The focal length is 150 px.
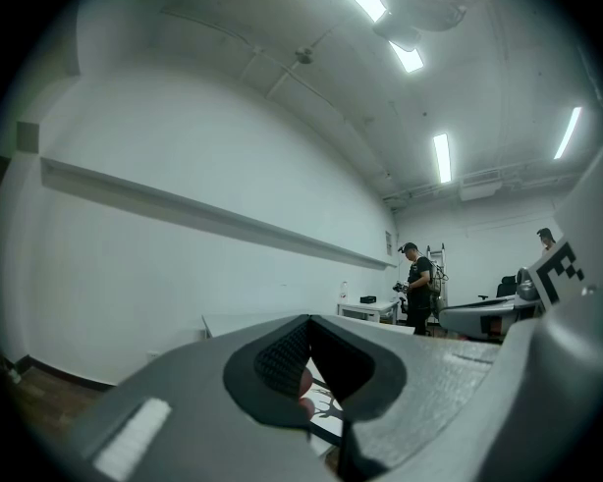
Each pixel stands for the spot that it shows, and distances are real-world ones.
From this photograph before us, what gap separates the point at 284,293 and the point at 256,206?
0.784m

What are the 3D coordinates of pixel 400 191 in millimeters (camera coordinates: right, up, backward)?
(2057, 1036, -2655)

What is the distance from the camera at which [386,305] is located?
61.65 inches

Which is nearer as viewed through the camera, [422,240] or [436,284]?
[436,284]

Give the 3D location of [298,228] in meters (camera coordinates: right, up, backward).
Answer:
(-0.032, 0.119, -1.369)

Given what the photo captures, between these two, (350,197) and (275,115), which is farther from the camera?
(350,197)

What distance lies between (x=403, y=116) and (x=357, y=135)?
763 mm

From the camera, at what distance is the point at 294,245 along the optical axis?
144.9 centimetres

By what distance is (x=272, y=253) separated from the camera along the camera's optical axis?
1283 mm

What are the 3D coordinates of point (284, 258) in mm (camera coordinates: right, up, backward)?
(-159, -163, -1353)

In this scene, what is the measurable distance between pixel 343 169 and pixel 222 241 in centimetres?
199.9

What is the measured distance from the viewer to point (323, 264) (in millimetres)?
1687

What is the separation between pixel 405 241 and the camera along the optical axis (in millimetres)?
3186

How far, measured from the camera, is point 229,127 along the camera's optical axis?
40.66 inches

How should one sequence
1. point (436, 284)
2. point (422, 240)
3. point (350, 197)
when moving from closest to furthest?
point (436, 284), point (350, 197), point (422, 240)

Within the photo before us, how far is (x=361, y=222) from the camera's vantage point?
2.206 metres

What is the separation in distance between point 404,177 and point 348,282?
8.245 feet

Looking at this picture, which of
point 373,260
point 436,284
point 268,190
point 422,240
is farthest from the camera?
point 422,240

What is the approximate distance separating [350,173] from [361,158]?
34.0 centimetres

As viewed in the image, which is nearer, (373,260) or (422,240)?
(373,260)

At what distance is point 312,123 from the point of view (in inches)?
66.61

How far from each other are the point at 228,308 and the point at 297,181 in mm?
1298

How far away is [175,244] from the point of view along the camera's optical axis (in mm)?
810
